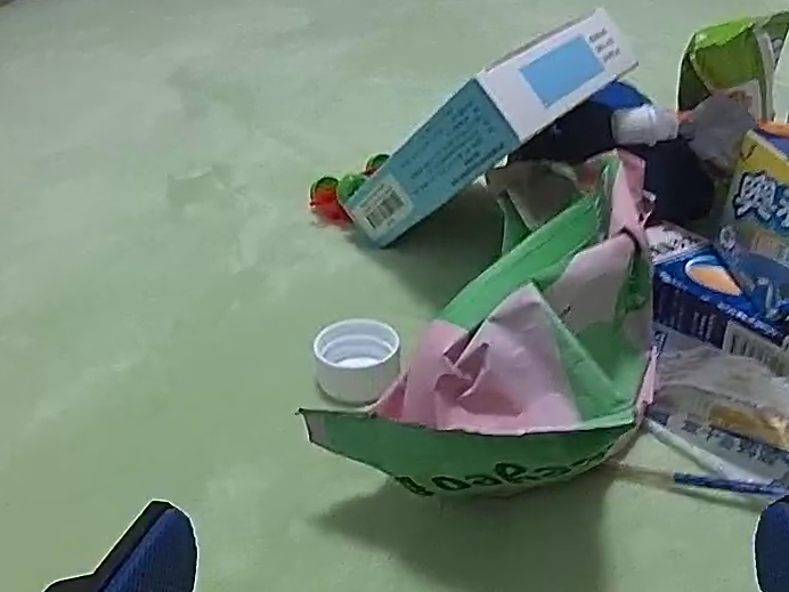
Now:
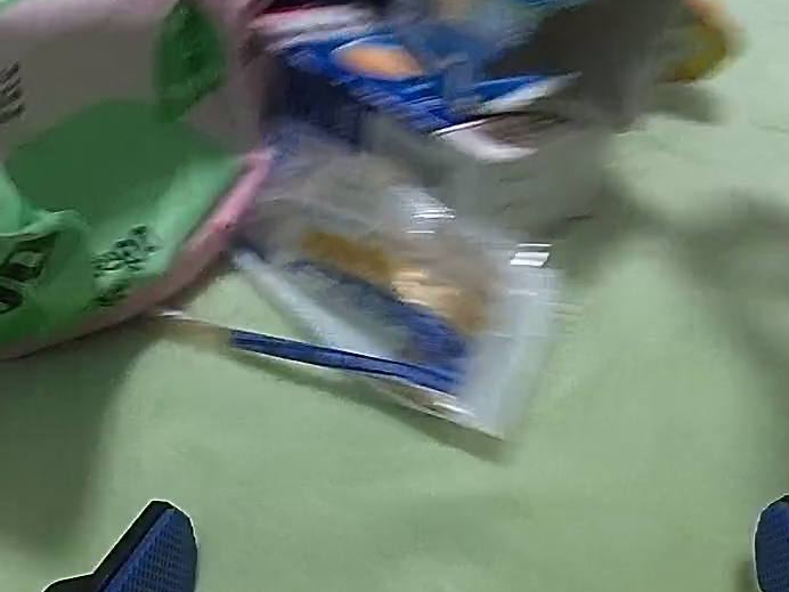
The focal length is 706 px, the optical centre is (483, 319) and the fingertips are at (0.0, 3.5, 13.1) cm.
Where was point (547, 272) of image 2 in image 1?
out of view
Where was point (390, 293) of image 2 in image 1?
[778, 446]
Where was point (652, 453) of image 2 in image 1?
out of view
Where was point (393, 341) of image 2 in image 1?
[772, 475]
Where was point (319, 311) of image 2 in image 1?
[719, 459]
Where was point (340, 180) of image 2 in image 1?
[730, 373]
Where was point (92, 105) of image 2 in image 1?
[588, 326]
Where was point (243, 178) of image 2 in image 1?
[648, 367]
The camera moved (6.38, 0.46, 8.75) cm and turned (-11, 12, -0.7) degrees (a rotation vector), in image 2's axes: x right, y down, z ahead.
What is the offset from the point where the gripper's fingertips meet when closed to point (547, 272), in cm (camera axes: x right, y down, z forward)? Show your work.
Match in image 1: out of view, so can't triangulate
Depth by eye ≈ 16.4 cm
Right of the camera = (x - centre x) · depth / focal length = (547 - 483) · 16.4 / 706 = 1.5 cm
Down from the camera = (y - centre y) · depth / focal length = (272 - 319) · 16.4 / 706 = -1.1 cm
From the fingertips = (right, down, depth) - fingertips = (1.5, -1.1, 16.4) - (0.0, 3.5, 13.1) = (1.5, -4.6, 3.3) cm
Is that point where the fingertips would close? no
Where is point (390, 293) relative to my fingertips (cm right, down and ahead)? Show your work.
Match in image 1: (778, 446)
Lens distortion: too large to triangulate
Depth by eye ≈ 15.1 cm
Right of the camera = (x - centre x) · depth / focal length = (390 - 483) · 15.1 / 706 = -2.0 cm
Down from the camera = (y - centre y) · depth / focal length = (293 - 319) · 15.1 / 706 = -0.6 cm
From the fingertips = (right, down, depth) - fingertips = (-2.0, -0.6, 15.1) - (0.0, 3.5, 13.1) = (-2.0, -4.1, 2.0) cm
Is that point where the fingertips would close? no
